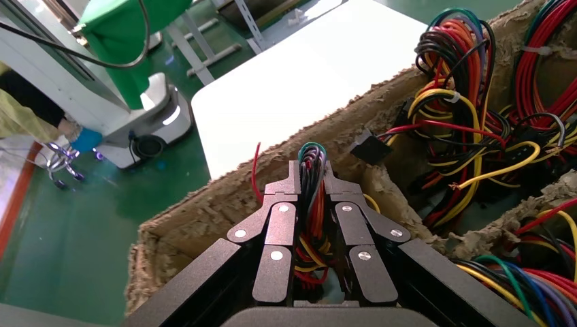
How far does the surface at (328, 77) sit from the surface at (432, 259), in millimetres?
I'd say 618 mm.
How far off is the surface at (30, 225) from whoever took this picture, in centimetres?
I'd say 228.2 cm.
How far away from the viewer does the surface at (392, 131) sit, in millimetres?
163 mm.
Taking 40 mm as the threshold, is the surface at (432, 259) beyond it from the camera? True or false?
True.
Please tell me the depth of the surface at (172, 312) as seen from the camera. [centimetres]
Roughly 7.0 cm from the viewpoint.
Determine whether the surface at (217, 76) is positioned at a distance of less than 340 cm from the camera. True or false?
True.
